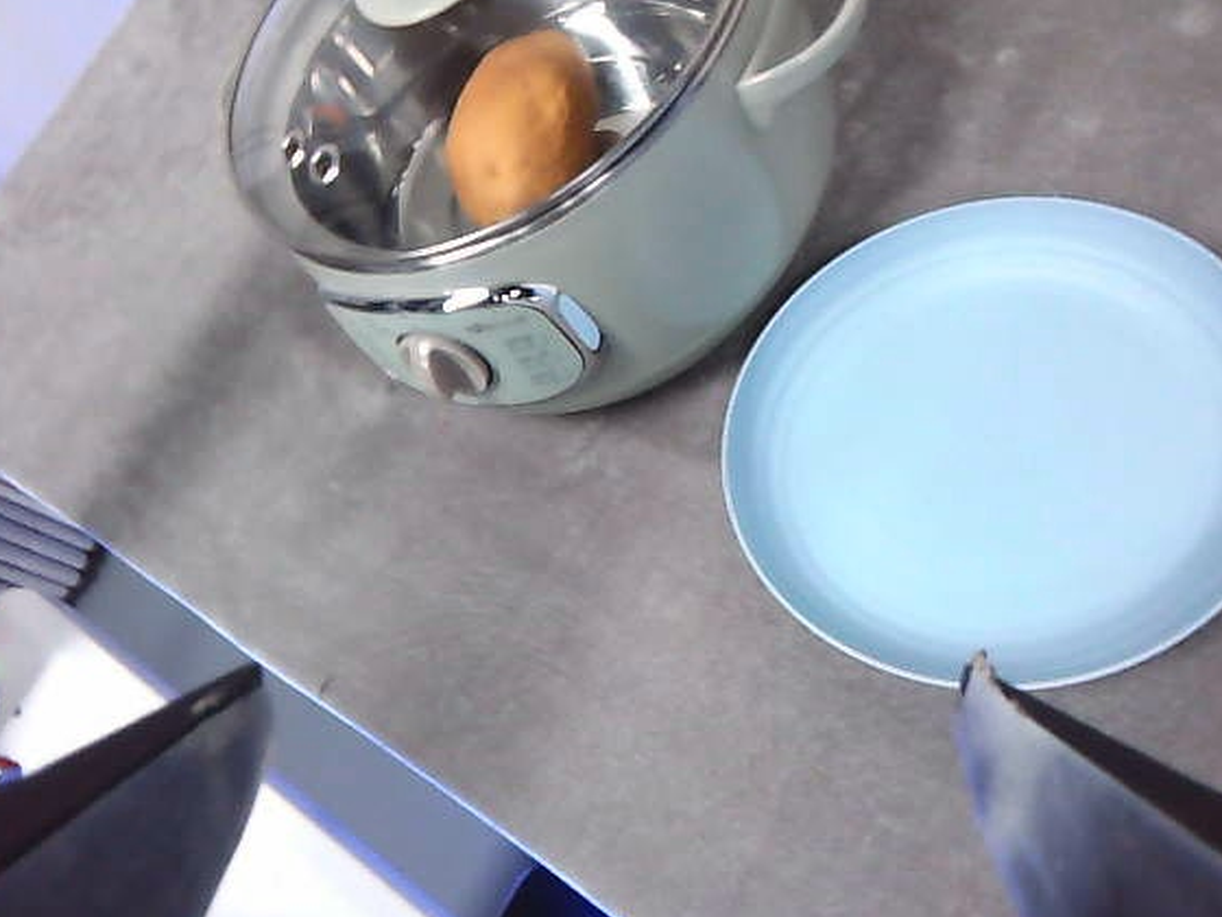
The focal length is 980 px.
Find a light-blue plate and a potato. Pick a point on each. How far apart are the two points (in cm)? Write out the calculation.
Light-blue plate: pixel (1015, 426), depth ≈ 38.2 cm
Potato: pixel (520, 138), depth ≈ 41.2 cm
Gap in the image plane ≈ 23.0 cm
Depth gap = 41.2 - 38.2 = 3.0 cm
Straight-line distance = √(gap in the image plane² + depth gap²) = √(23.0² + 3.0²) = 23.2 cm
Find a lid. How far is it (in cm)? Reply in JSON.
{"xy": [345, 99], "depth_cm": 45.2}
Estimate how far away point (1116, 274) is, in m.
0.38
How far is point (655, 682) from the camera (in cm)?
40.6
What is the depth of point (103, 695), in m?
0.52
